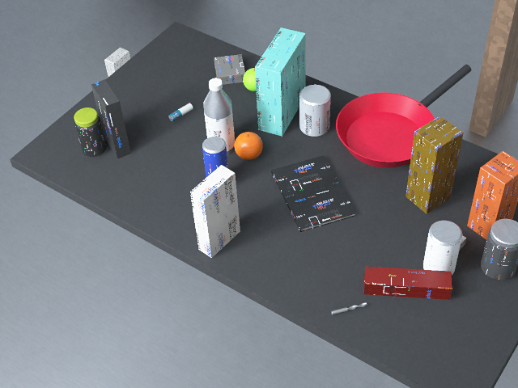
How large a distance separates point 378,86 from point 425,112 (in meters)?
1.49

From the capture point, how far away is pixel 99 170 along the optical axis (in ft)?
6.61

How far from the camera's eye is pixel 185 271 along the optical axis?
291.4 cm

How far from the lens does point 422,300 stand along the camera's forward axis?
173.3 centimetres

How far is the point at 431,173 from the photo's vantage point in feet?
5.87

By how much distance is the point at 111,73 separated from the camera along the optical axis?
3289 millimetres

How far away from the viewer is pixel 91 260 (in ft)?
9.72

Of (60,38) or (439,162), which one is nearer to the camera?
(439,162)

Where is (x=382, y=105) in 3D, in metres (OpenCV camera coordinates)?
(0.308, -0.221, 2.101)

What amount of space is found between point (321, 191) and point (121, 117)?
19.45 inches

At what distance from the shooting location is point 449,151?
69.71 inches

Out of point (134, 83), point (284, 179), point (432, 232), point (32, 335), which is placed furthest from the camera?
point (32, 335)

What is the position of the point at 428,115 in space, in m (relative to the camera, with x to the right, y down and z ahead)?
(0.411, -0.189, 2.041)

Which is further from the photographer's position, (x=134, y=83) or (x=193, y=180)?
(x=134, y=83)

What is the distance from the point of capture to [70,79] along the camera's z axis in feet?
11.88

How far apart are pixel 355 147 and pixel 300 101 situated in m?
0.17

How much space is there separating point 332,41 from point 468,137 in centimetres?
79.4

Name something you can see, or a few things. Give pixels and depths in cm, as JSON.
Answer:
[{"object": "battery", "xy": [180, 111], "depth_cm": 211.8}]
